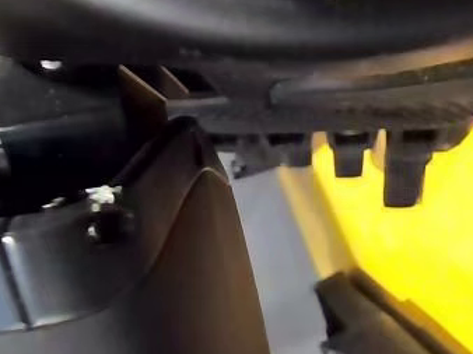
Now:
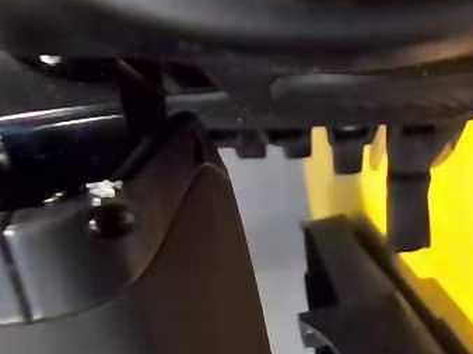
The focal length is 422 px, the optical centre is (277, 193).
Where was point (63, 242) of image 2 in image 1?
on the gripper
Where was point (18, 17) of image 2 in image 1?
on the gripper
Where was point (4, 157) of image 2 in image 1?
on the gripper
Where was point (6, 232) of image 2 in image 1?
on the gripper
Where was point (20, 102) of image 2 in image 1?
on the gripper
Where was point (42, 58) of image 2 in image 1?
on the gripper
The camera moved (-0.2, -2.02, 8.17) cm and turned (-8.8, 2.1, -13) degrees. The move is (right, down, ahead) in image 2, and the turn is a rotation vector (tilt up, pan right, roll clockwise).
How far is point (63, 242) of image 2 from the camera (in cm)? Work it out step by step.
In image 1: it moves with the camera, so can't triangulate
Depth by eye ≈ 4.6 cm
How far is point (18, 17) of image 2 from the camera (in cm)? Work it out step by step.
In image 1: it moves with the camera, so can't triangulate
Depth by eye ≈ 5.4 cm
